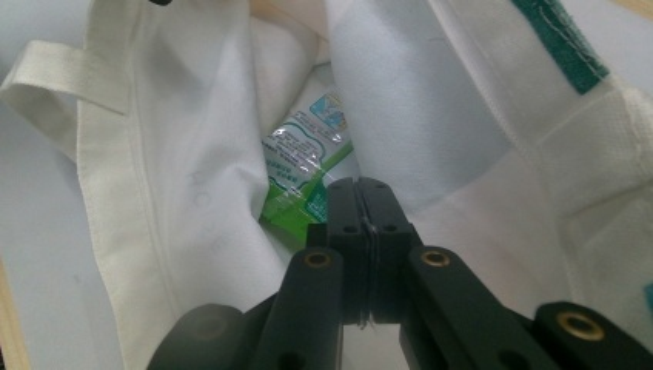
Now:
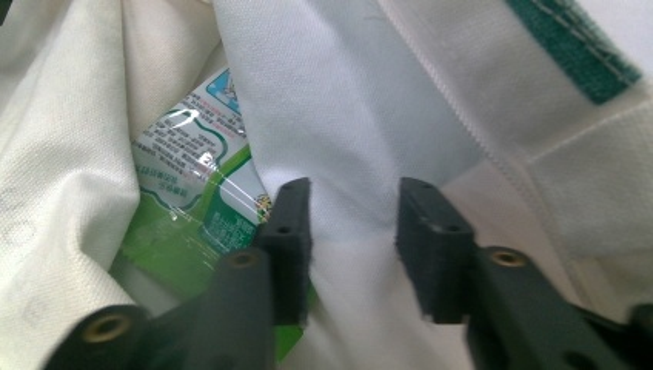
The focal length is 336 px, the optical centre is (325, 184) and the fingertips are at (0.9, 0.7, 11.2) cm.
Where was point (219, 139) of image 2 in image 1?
[319, 145]
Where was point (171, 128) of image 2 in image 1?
[287, 135]
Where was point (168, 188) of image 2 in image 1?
[283, 176]
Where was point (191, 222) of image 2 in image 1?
[300, 199]
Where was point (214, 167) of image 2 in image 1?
[318, 163]
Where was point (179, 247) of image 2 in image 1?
[294, 214]
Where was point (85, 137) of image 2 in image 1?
[240, 141]
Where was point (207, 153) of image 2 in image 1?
[312, 154]
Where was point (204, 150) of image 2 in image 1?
[310, 151]
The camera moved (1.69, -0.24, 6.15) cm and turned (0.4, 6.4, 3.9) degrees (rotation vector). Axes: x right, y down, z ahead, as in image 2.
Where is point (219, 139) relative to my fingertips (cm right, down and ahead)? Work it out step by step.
Same point in image 1: (319, 145)
Lens distortion: small
Corrected for the turn = (319, 145) rotated by (-0.4, -6.4, -3.9) degrees = (279, 149)
Shift in x = 279 - 219 = 60 px
Pixels from centre = 279 - 325 = -46 px
Depth = (focal length * move right - pixels from centre * move ahead) / shift = (336 * 1.69 - (-46) * 6.15) / 60 = (567.84 - (-282.9)) / 60 = 850.74 / 60 = 14.2 cm
Right of the camera = (x - centre x) * depth / focal length = (219 - 325) * 14.2 / 336 = -4.5 cm
Down from the camera = (y - centre y) * depth / focal length = (139 - 184) * 14.2 / 336 = -1.9 cm
From the fingertips = (right, down, depth) - fingertips = (-4.5, -1.9, 14.2) - (0.9, 0.7, 11.2) = (-5.4, -2.6, 3.0) cm
Would closing now pinch that exact spot? no
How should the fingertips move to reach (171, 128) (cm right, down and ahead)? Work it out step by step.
Same point in image 1: (287, 135)
Lens distortion: small
Corrected for the turn = (287, 135) rotated by (-0.4, -6.4, -3.9) degrees = (245, 140)
Shift in x = 245 - 171 = 74 px
Pixels from centre = 245 - 325 = -80 px
Depth = (focal length * move right - pixels from centre * move ahead) / shift = (336 * 1.69 - (-80) * 6.15) / 74 = (567.84 - (-492)) / 74 = 1059.84 / 74 = 14.3 cm
Right of the camera = (x - centre x) * depth / focal length = (171 - 325) * 14.3 / 336 = -6.6 cm
Down from the camera = (y - centre y) * depth / focal length = (128 - 184) * 14.3 / 336 = -2.4 cm
From the fingertips = (right, down, depth) - fingertips = (-6.6, -2.4, 14.3) - (0.9, 0.7, 11.2) = (-7.5, -3.1, 3.1) cm
Would closing now pinch that exact spot? no
